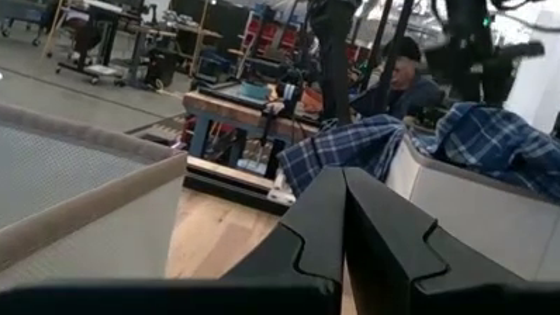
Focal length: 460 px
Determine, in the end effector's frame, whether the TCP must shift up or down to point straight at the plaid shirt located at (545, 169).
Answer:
Down
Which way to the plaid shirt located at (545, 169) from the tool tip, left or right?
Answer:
right
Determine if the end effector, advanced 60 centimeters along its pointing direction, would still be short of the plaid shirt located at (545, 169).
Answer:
No
